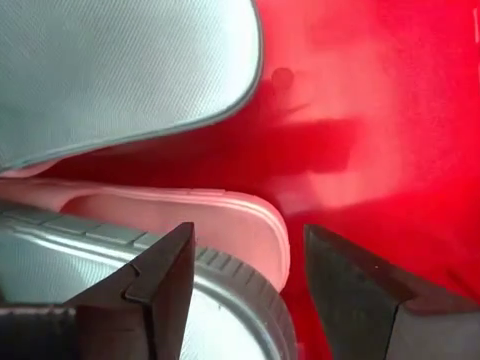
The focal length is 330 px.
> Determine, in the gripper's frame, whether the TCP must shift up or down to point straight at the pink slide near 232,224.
down
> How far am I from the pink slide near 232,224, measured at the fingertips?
approximately 8.7 cm
